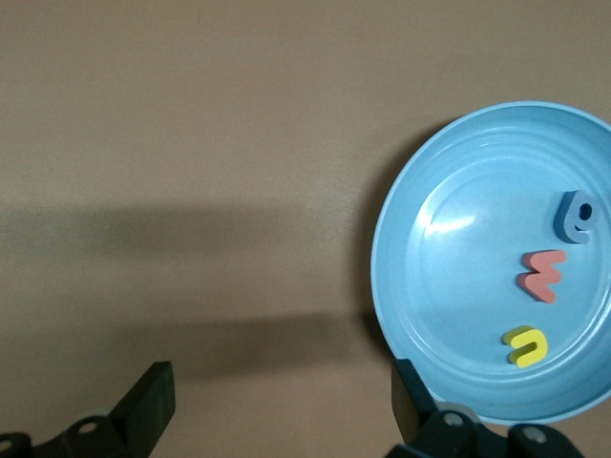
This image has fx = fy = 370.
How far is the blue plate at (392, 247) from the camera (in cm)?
22.1
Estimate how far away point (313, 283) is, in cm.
23.3
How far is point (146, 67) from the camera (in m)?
0.22
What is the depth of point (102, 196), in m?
0.22
